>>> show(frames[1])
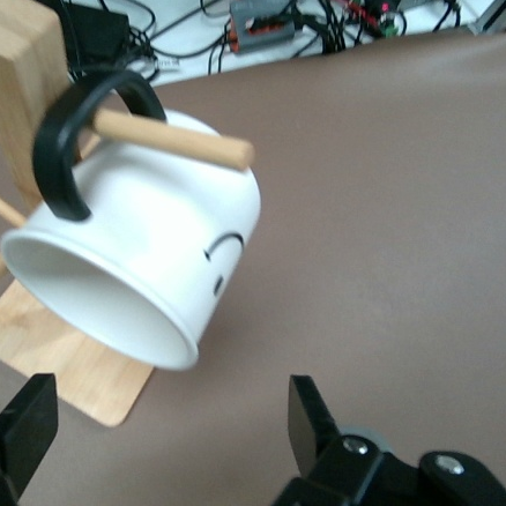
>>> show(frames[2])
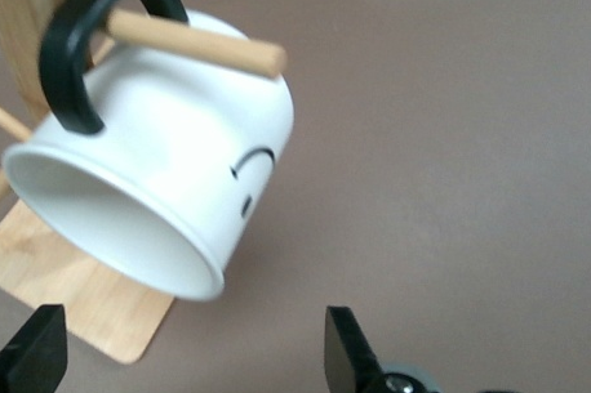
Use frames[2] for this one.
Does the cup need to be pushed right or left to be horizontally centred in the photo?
right
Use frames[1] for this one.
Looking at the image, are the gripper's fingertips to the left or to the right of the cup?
right
